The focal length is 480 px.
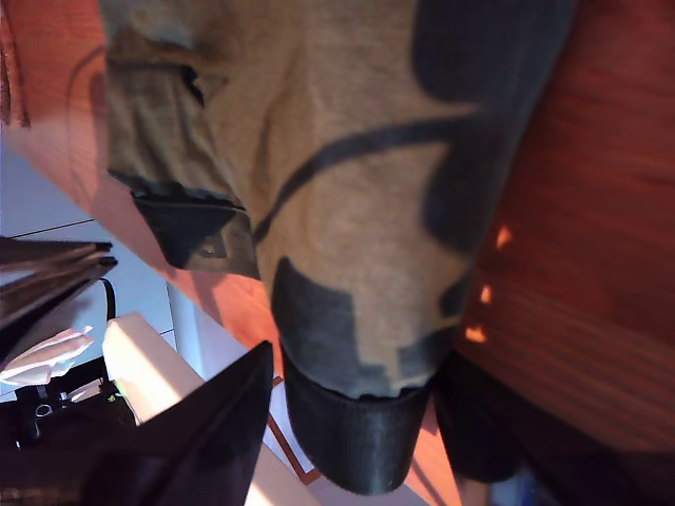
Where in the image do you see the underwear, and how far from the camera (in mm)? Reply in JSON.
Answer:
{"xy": [359, 158], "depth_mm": 91}

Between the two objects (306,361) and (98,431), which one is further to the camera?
(98,431)

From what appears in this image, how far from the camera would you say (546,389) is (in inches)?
4.41

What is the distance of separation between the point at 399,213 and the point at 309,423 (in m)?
0.06

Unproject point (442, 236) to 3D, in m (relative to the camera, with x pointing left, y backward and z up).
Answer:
(-0.019, -0.094, 0.003)

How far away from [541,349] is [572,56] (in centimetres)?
6.2

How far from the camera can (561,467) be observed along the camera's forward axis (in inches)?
2.72

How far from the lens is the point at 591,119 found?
0.294ft

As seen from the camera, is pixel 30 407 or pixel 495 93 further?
pixel 30 407

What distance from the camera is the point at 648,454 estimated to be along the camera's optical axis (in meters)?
0.10

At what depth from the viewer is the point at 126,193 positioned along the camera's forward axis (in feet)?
1.03

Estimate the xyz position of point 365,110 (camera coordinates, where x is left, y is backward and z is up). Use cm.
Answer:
(-0.4, -8.8, 2.6)

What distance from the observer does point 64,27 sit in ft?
1.01

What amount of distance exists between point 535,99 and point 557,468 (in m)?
0.06

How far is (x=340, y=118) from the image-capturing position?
91 millimetres

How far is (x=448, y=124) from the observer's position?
8.6cm

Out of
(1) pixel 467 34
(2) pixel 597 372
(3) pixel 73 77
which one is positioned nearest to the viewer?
(1) pixel 467 34

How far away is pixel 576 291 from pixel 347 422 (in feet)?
0.19
